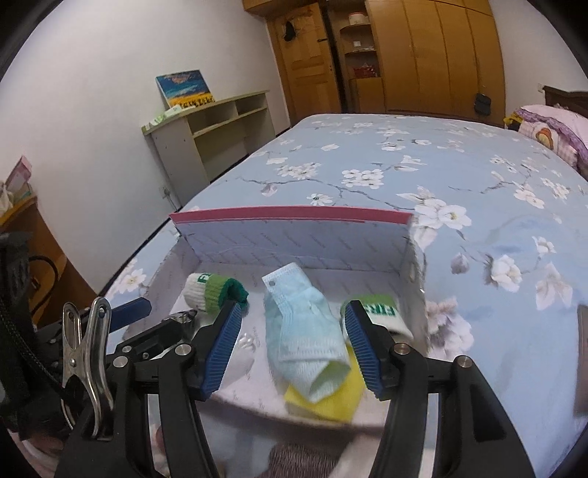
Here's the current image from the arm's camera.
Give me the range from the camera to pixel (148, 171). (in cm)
122.3
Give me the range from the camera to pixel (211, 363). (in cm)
7.2
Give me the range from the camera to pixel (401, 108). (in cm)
205.8
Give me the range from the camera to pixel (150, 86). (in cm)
102.8
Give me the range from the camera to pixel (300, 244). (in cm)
24.1
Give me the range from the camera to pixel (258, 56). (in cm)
209.2
